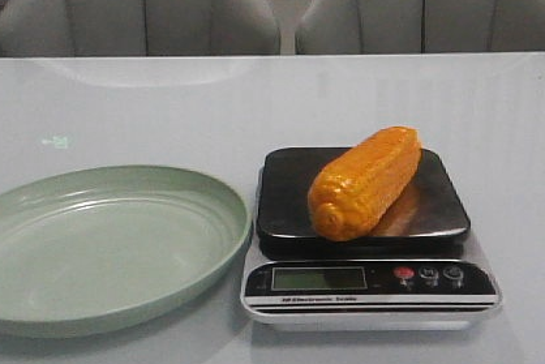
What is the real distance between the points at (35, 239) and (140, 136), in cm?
22.7
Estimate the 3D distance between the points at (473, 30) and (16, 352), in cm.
101.3
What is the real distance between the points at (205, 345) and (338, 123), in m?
0.384
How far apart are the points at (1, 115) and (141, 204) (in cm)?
33.8
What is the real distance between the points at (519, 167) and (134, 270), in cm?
35.2
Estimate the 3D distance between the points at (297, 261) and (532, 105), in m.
0.463
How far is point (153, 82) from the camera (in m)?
0.852
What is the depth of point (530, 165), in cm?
59.0
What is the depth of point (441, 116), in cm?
72.2
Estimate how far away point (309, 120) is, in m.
0.713
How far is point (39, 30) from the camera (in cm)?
111.9
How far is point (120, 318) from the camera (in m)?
0.337
